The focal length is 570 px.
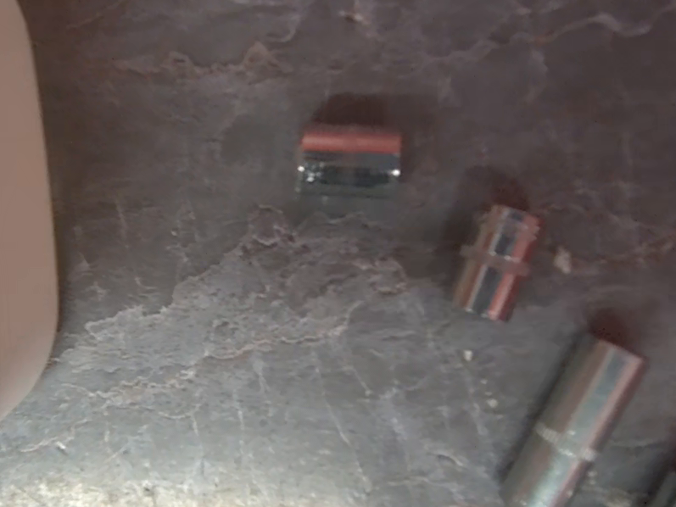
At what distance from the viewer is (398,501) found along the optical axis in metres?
0.18

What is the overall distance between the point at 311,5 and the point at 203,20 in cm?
3.0

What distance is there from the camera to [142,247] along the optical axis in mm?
169

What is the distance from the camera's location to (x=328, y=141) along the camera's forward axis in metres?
0.15

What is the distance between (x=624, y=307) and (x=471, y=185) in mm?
49

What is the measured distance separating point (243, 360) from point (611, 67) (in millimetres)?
118

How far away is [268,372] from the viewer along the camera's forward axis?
0.570 feet

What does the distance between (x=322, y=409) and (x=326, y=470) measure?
0.059 feet

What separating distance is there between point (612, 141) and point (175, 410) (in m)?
0.14

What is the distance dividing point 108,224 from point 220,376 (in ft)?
0.19

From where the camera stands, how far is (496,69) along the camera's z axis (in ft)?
0.56

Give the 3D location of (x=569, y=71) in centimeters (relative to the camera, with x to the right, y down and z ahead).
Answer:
(5.4, -4.2, 17.1)

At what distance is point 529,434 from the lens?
17.8 centimetres

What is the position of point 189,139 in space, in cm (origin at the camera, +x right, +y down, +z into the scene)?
(-4.4, -3.2, 16.8)

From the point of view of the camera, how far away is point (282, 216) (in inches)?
6.71

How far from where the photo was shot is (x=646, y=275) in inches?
6.93

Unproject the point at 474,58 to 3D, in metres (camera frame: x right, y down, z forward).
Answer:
(0.032, -0.047, 0.170)

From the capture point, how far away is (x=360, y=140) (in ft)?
0.51
